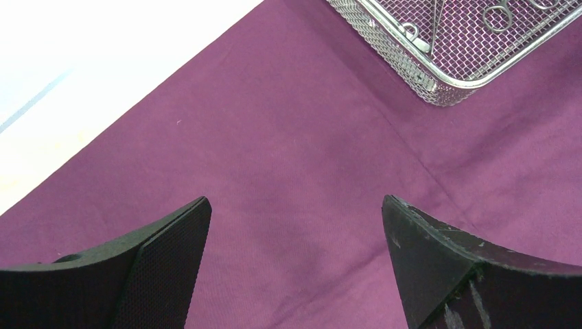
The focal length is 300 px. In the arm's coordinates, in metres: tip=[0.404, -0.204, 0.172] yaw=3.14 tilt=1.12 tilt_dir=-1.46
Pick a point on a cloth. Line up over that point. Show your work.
Cloth: at (285, 129)
Going straight down, the gripper lands at: (329, 219)
Offset right in the image ≈ -0.043 m
Offset up in the image ≈ 0.094 m
Image right, in the arm's axes = (cos(yaw), sin(yaw)) = (cos(3.14), sin(3.14)) = (-1.000, 0.002)
Image up, in the arm's axes = (-sin(yaw), cos(yaw)) = (-0.002, -1.000)
Move = offset right × image right + offset up × image up = -0.043 × (-1.000, 0.002) + 0.094 × (-0.002, -1.000) = (0.043, -0.094) m
New position = tip + move = (0.404, -0.204) + (0.043, -0.094) = (0.447, -0.298) m
Distance to move = √(0.043² + (-0.094)²) = 0.103 m
Already lined up (within 0.02 m)? 0.103 ≥ 0.02, so no
